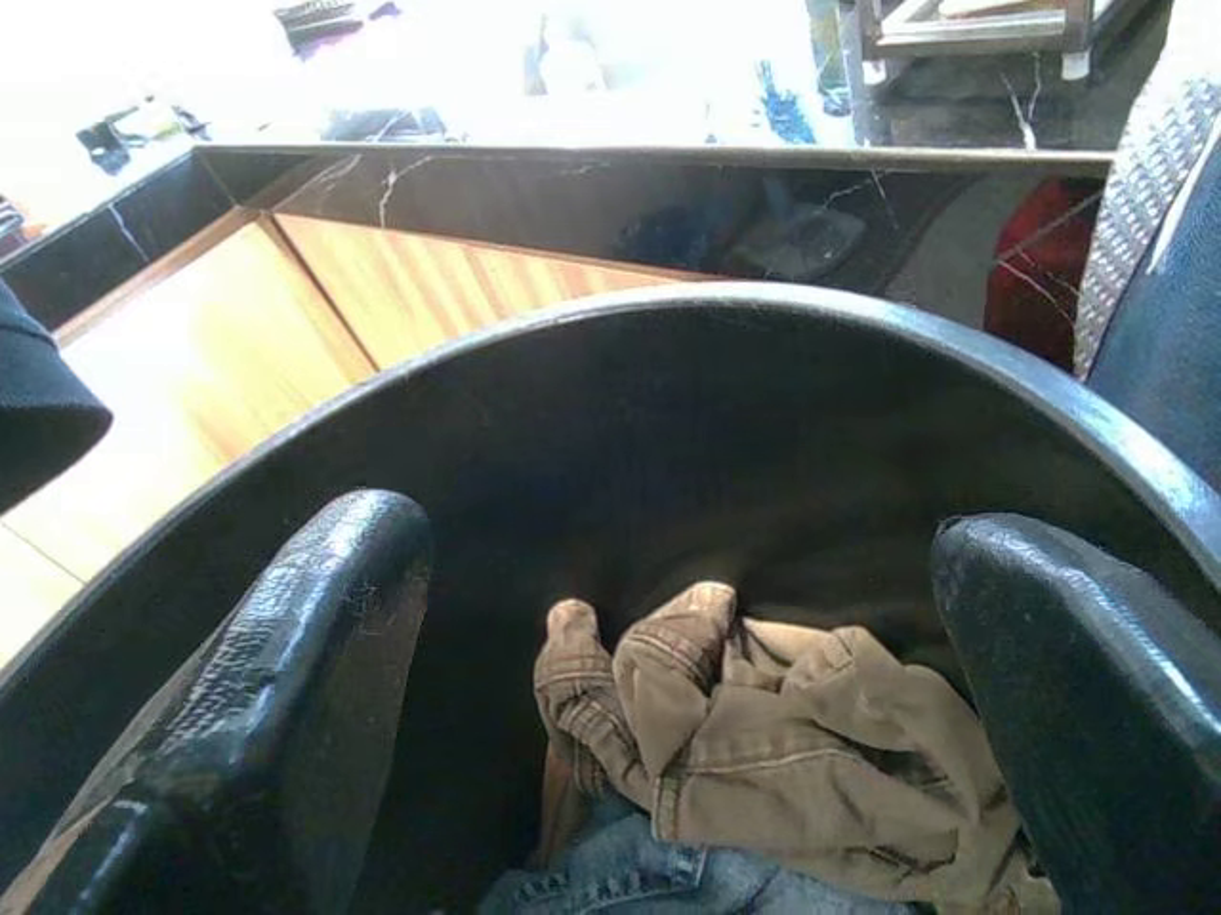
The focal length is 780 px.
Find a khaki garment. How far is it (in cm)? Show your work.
Location: (783, 742)
Endpoints: (777, 858), (839, 630)
Span in the image = sqrt((839 - 777)^2 + (858 - 630)^2) = 236 px
True span: about 8.1 cm
Distance = focal length * true span / span in the image = 780 * 8.1 / 236 = 26.8 cm
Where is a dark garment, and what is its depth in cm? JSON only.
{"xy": [52, 420], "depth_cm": 23.6}
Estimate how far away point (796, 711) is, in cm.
27.5
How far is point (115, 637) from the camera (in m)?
0.25
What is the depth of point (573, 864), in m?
0.29
